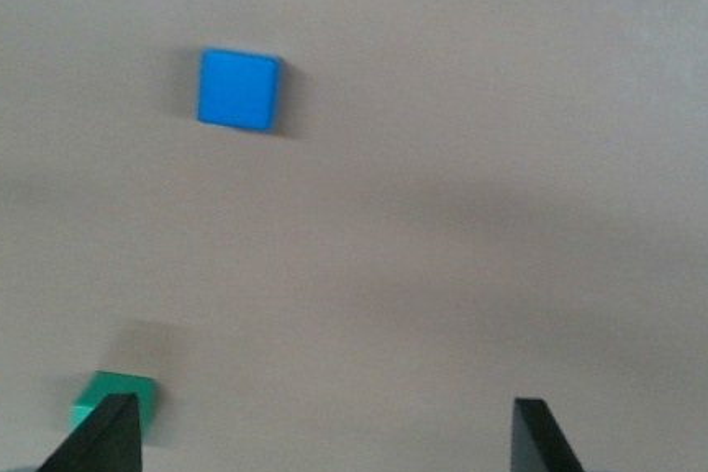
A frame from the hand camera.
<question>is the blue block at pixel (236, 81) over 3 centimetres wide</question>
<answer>Yes.</answer>
